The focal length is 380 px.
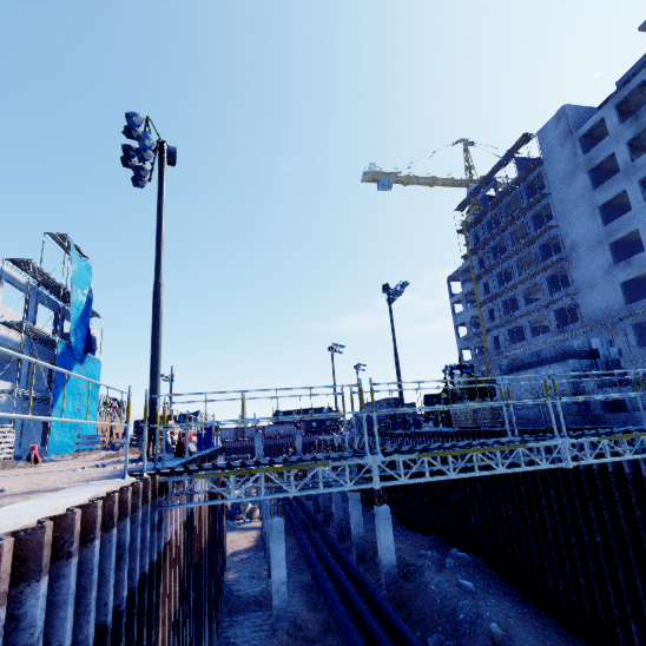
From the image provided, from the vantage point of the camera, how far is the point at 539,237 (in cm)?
4436

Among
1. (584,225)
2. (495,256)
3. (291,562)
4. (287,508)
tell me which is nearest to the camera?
(291,562)

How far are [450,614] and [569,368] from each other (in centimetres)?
1015

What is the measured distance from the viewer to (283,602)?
51.0ft

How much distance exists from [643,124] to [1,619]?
154 feet

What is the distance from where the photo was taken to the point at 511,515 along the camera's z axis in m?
15.0

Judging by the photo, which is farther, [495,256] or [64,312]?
[495,256]

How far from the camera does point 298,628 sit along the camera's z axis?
16.0 m

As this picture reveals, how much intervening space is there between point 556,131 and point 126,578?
53065 mm

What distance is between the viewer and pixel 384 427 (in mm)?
31433

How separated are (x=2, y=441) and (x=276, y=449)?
56383 millimetres

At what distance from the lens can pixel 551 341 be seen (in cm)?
4229

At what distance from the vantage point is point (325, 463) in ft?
21.6

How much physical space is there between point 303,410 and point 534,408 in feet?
213

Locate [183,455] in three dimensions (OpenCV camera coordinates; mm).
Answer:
(-4945, 4724, 13165)

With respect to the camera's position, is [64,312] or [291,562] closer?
[291,562]

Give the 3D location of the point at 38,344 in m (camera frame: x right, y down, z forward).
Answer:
(-20.20, 1.61, 26.60)

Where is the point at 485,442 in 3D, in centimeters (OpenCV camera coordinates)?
(335, 249, 773)

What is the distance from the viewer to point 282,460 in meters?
6.89

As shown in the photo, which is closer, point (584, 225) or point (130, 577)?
point (130, 577)

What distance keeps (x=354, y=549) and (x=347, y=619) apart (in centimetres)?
886

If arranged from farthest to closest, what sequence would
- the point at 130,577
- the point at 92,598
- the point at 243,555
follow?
1. the point at 243,555
2. the point at 130,577
3. the point at 92,598

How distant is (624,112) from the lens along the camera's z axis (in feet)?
123
